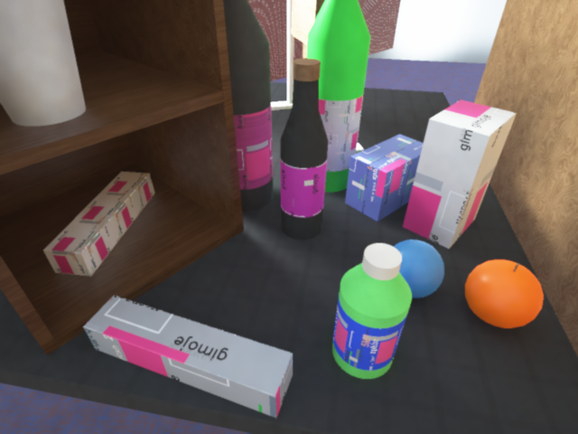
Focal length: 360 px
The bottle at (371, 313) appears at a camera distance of 29.1 cm.
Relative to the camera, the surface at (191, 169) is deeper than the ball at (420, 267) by 14.0 cm.
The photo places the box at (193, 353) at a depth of 32.3 cm.
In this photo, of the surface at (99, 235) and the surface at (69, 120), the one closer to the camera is the surface at (69, 120).
